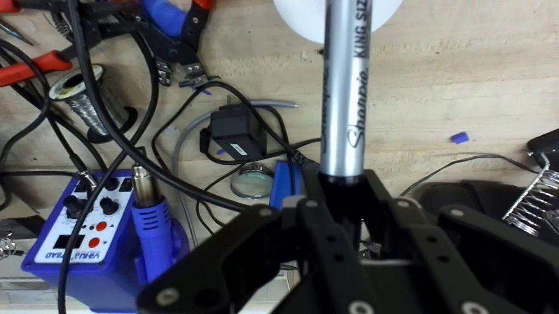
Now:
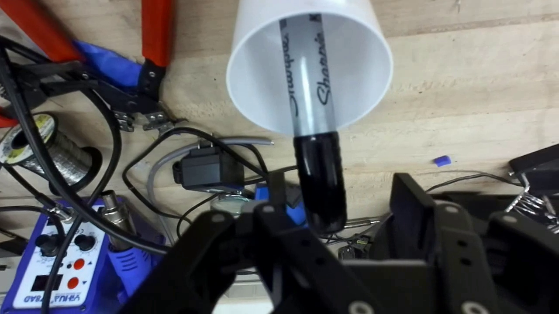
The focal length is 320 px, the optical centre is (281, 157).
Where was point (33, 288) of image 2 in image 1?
[55, 246]
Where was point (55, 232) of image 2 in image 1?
[82, 197]
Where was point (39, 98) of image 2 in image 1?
[95, 38]
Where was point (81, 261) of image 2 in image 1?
[103, 223]
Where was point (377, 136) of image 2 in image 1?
[396, 104]
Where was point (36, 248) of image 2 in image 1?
[63, 210]
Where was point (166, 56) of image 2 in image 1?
[210, 1]
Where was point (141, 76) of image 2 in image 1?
[185, 22]
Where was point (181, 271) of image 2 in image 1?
on the gripper
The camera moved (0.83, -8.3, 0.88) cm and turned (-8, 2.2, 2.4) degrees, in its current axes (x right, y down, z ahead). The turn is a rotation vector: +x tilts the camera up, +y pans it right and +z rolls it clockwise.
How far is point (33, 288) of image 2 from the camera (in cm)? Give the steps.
Same point in image 1: (55, 246)
Lens distortion: small
Corrected for the turn = (55, 246) rotated by (8, -2.2, -2.4) degrees = (46, 211)
Parallax in y = 211 - 288 = -77 px
Pixels from centre = 211 - 157 = 54 px
Depth = (focal length * move down - pixels from centre * move ahead) / parallax = (320 * (-8.3) - 54 * 0.88) / (-77) = (-2656 - 47.52) / (-77) = -2703.52 / (-77) = 35.1 cm
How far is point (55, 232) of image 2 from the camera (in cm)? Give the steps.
Same point in image 1: (82, 197)
Lens distortion: small
Corrected for the turn = (82, 197) rotated by (8, -2.2, -2.4) degrees = (68, 161)
Parallax in y = 161 - 232 = -71 px
Pixels from centre = 161 - 157 = 4 px
Depth = (focal length * move down - pixels from centre * move ahead) / parallax = (320 * (-8.3) - 4 * 0.88) / (-71) = (-2656 - 3.52) / (-71) = -2659.52 / (-71) = 37.5 cm
